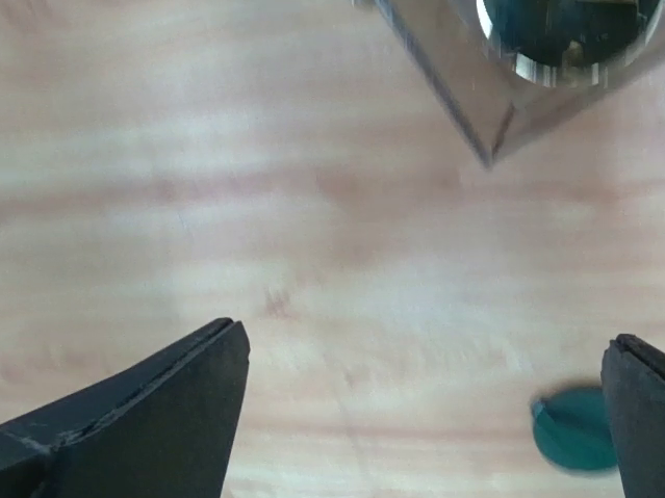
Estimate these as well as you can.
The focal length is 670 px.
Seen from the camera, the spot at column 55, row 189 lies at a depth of 35.2 cm.
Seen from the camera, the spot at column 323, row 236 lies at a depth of 31.3 cm.
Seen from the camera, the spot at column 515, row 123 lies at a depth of 26.2 cm.
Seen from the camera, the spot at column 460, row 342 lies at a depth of 31.3 cm.
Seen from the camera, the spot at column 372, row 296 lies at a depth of 31.8 cm.
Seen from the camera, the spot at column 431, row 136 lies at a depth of 27.6 cm.
